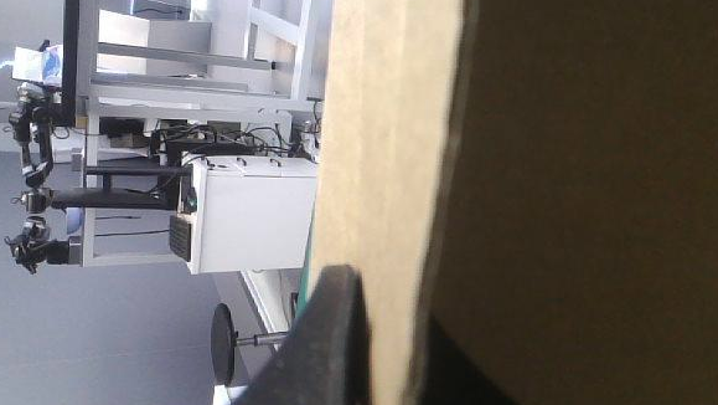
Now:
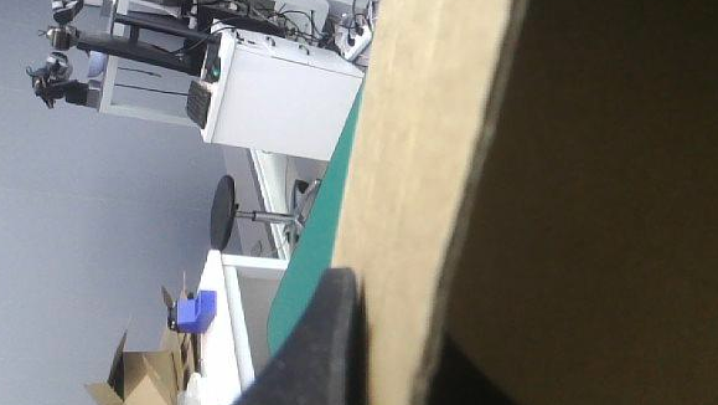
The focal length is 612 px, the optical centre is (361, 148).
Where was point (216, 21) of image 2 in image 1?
[185, 153]
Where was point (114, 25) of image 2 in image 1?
[86, 178]
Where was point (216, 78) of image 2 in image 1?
[193, 208]
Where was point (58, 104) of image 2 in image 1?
[41, 268]
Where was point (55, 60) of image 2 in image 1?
[32, 224]
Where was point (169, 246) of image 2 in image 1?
[174, 392]
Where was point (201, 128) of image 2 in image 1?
[187, 261]
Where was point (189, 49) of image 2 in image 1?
[163, 185]
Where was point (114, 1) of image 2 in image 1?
[83, 155]
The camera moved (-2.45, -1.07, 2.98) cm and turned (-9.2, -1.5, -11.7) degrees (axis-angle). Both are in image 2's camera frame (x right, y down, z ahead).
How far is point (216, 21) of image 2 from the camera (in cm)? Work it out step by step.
In image 1: (185, 153)
Lens distortion: small
With the camera's turn undone = (185, 153) rotated by (9.2, 1.5, 11.7) degrees = (212, 20)
Parallax in x = 212 - 216 = -4 px, too small to triangulate
Depth by eye ~ 277.8 cm
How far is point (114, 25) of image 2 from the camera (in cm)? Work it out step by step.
In image 1: (86, 178)
Lens distortion: small
With the camera's turn undone = (86, 178) rotated by (9.2, 1.5, 11.7) degrees = (111, 25)
Parallax in x = 111 - 114 = -3 px, too small to triangulate
Depth by eye ~ 260.9 cm
